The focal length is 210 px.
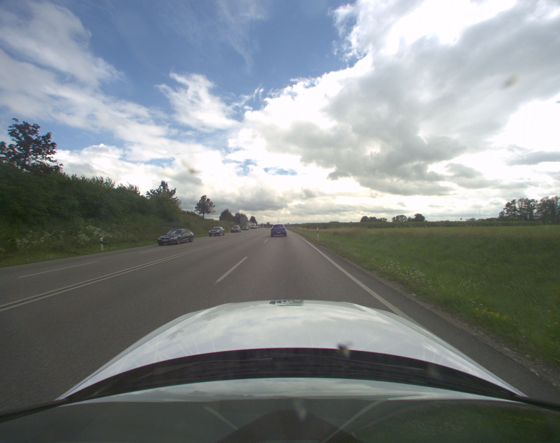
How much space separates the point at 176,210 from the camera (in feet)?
118

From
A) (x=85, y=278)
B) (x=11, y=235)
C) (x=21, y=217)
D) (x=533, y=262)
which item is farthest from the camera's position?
(x=21, y=217)

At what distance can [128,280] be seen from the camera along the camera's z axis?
20.1ft

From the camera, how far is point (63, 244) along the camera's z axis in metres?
15.2

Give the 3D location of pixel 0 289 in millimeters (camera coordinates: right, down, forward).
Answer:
(-7830, 1886, 5786)

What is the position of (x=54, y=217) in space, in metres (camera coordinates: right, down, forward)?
(-19.35, -0.27, 17.65)

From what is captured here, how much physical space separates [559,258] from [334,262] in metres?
5.22

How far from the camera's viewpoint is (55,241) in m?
15.3

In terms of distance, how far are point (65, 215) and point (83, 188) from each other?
3.17 meters

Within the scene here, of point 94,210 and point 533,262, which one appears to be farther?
point 94,210

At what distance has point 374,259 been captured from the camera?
285 inches

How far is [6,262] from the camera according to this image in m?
11.9

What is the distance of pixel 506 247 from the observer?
5.74 m

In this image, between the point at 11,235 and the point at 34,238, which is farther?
the point at 34,238

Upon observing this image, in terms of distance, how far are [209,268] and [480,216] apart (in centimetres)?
947

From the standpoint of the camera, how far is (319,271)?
631cm

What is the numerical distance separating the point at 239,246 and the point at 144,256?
225 inches

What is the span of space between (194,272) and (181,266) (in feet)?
4.27

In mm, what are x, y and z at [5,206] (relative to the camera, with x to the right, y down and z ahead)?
(-19546, -987, 14727)

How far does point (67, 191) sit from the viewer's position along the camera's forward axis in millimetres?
18992

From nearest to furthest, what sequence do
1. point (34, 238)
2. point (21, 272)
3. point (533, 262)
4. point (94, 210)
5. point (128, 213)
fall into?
point (533, 262)
point (21, 272)
point (34, 238)
point (94, 210)
point (128, 213)

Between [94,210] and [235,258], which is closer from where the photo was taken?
[235,258]

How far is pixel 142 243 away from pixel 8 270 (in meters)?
14.3
